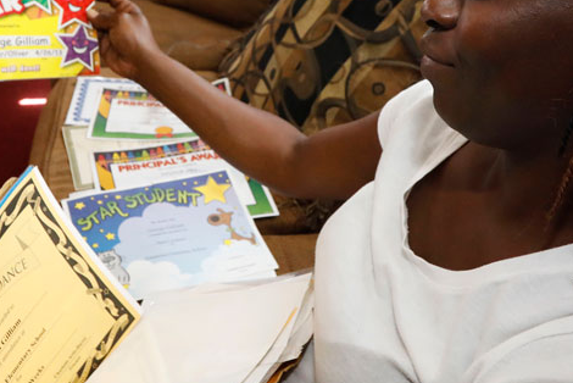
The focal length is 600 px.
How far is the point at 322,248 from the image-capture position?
0.72 m

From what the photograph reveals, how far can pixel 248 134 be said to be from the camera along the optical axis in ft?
3.10

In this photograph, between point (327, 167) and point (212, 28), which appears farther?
point (212, 28)

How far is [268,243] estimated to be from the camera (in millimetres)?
1146

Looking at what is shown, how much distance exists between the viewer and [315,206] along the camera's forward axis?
3.99 feet

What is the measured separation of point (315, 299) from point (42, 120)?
42.7 inches

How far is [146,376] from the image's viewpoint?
627 mm

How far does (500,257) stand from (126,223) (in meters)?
0.71

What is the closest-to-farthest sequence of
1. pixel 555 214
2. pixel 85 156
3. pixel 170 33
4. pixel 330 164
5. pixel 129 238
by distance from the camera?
1. pixel 555 214
2. pixel 330 164
3. pixel 129 238
4. pixel 85 156
5. pixel 170 33

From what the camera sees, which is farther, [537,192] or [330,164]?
[330,164]

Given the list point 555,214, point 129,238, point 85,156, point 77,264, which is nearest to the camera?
point 555,214

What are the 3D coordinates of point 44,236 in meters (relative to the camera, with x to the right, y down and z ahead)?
(-0.26, 0.05, 0.63)

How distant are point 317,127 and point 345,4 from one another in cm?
27

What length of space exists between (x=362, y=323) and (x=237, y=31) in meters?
1.67

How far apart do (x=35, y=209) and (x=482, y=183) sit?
18.6 inches

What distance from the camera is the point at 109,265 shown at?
1.01 meters

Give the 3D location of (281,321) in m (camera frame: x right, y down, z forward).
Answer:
(-0.01, 0.14, 0.69)

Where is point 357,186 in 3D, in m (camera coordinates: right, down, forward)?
(0.10, -0.01, 0.86)

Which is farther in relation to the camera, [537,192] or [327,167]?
[327,167]

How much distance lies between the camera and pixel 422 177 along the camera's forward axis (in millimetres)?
695

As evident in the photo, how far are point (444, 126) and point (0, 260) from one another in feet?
1.70

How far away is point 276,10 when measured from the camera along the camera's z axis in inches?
57.5

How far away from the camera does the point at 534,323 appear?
1.61 ft
